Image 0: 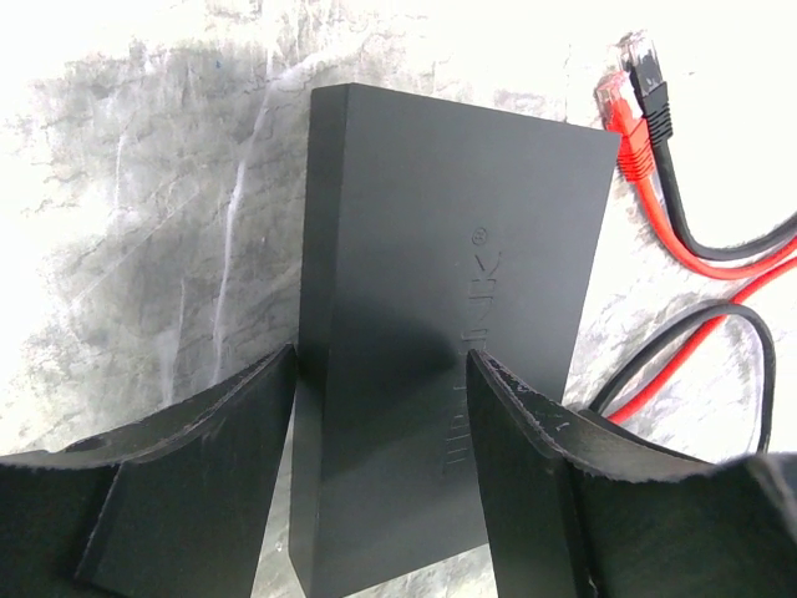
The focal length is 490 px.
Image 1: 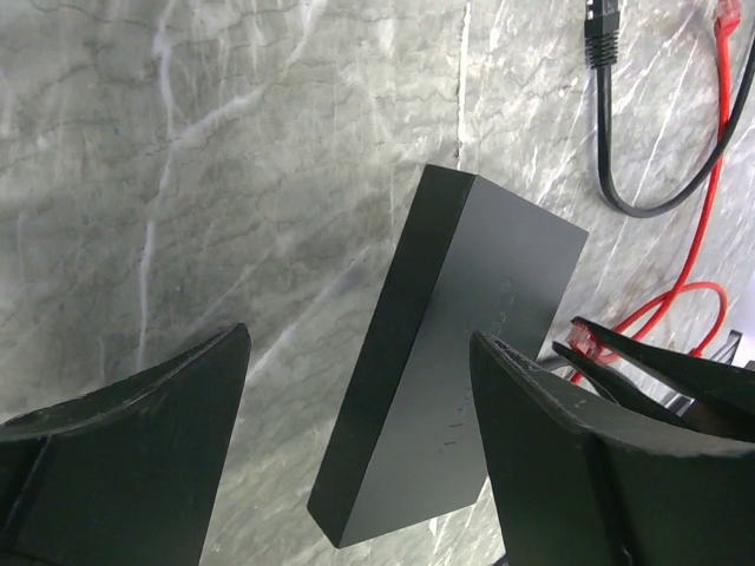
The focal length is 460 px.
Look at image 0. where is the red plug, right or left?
Right.
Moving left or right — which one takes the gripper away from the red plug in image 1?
Left.
